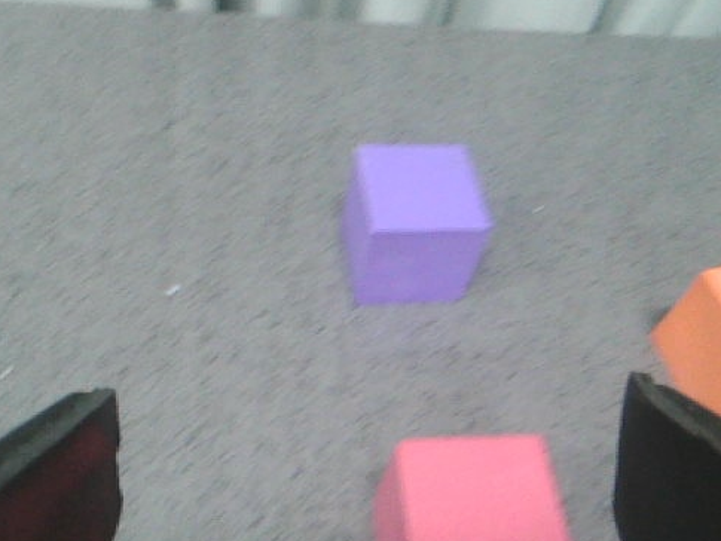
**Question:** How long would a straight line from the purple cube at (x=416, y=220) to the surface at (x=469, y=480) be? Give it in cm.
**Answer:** Estimated: 13.1 centimeters.

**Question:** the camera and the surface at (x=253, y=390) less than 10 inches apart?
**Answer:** No

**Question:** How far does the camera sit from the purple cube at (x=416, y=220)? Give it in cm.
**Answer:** About 35.3 centimeters.

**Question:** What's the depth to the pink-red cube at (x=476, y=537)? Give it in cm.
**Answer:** 26.0 centimeters or so.

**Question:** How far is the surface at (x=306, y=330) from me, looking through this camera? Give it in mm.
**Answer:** Roughly 377 millimeters.

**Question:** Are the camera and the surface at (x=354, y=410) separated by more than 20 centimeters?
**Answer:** Yes

